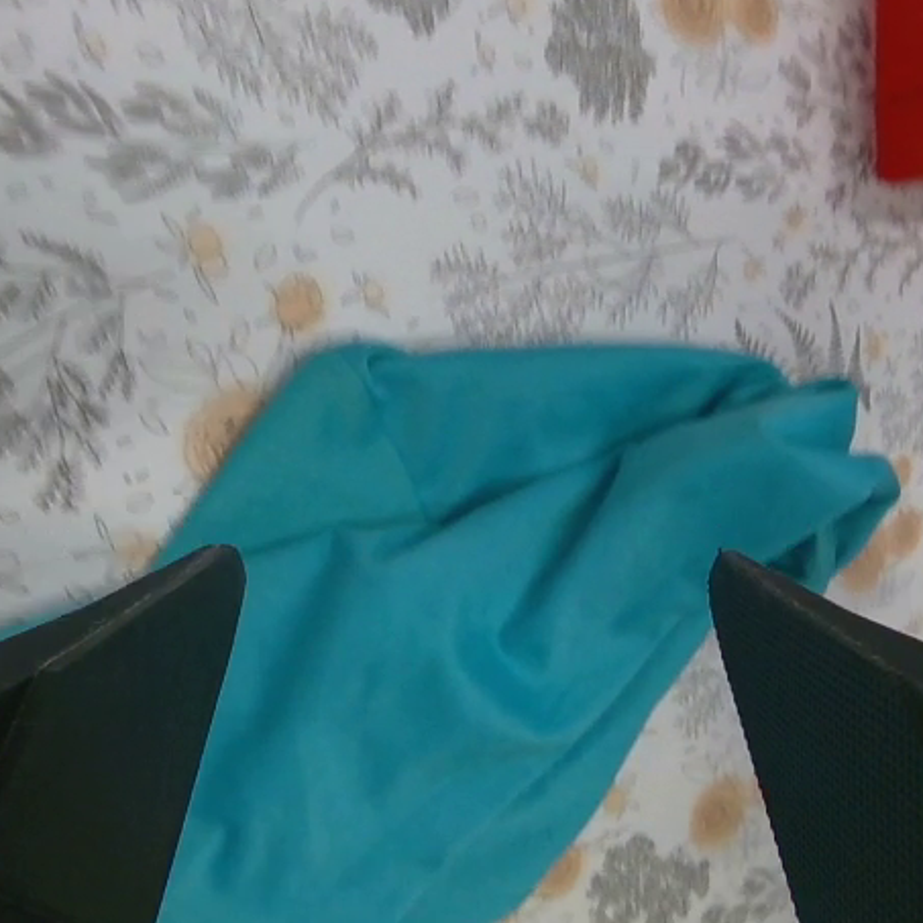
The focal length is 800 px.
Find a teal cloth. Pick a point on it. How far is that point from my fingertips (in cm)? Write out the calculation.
Where the fingertips would meet: at (469, 566), depth ≈ 14.9 cm
Teal cloth: at (477, 534), depth ≈ 31.7 cm
Ahead = object depth - fingertip depth = 31.7 - 14.9 = 16.8 cm
Right of the fingertips ≈ 0.2 cm
Down from the fingertips ≈ 0.8 cm
Total distance = sqrt(ahead^2 + right^2 + down^2) = sqrt(16.8^2 + 0.2^2 + 0.8^2) = 16.8 cm
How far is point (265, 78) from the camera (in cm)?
28.0
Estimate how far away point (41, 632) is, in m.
0.100
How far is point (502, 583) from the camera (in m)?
0.327
